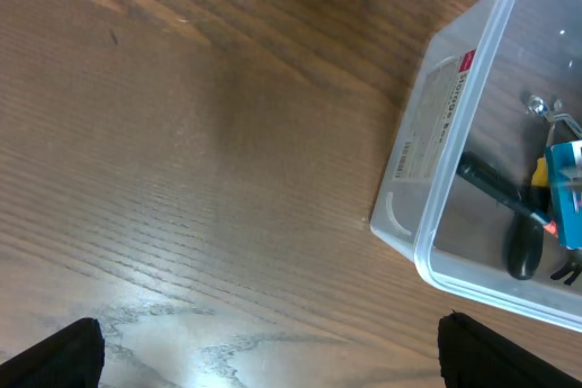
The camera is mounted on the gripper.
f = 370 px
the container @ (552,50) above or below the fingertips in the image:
above
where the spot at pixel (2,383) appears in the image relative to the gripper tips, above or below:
below
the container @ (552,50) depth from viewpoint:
297 millimetres
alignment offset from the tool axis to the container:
221 millimetres to the right and 55 millimetres up
